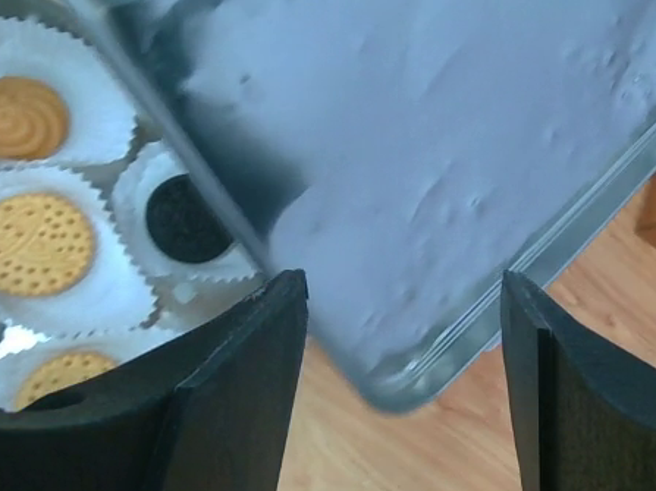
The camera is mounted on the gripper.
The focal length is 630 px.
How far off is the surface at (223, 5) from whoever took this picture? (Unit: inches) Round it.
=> approx. 5 in
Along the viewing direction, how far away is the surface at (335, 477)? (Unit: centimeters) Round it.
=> approx. 36 cm
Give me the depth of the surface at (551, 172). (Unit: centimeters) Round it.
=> approx. 20 cm
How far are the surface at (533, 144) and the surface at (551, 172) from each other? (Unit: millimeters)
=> approx. 13 mm
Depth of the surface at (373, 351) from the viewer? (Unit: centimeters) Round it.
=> approx. 18 cm
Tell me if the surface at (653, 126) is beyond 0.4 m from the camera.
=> nope
